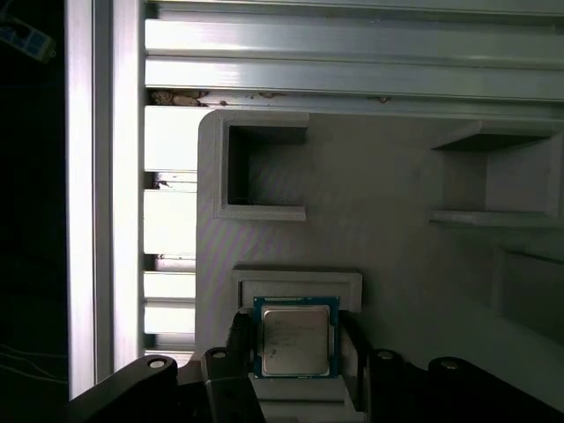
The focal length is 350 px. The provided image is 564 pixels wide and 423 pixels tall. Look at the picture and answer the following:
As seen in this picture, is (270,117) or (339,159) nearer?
(270,117)

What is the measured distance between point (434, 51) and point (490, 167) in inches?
2.42

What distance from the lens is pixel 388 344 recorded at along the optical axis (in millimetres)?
166

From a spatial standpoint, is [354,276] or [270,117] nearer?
[270,117]

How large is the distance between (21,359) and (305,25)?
4.201 ft

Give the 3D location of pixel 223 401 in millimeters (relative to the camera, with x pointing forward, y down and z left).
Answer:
(83, 44, 14)

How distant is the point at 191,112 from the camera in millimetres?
166

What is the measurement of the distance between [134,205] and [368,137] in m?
0.116

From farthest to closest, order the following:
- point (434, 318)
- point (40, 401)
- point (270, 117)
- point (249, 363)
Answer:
point (40, 401)
point (434, 318)
point (249, 363)
point (270, 117)

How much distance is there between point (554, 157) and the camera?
0.124 metres

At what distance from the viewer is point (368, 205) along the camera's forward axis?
162 mm

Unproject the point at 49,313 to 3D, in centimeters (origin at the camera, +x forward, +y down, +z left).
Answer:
(102.2, 28.1, 68.2)

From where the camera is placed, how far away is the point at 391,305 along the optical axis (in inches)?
6.50

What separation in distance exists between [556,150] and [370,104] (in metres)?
0.077

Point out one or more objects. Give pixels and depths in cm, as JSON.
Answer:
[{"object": "cpu", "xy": [295, 343], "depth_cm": 15.1}, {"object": "big grey plate", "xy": [380, 239], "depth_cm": 16.3}, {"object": "low grey holder", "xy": [299, 285], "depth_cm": 15.5}, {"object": "ribbed metal table", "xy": [352, 54], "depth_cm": 16.5}, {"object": "square pocket", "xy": [264, 173], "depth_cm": 16.1}]

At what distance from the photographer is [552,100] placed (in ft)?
0.549

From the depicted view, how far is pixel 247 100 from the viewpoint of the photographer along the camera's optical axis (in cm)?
16.8

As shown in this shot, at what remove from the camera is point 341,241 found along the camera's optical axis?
0.163 meters
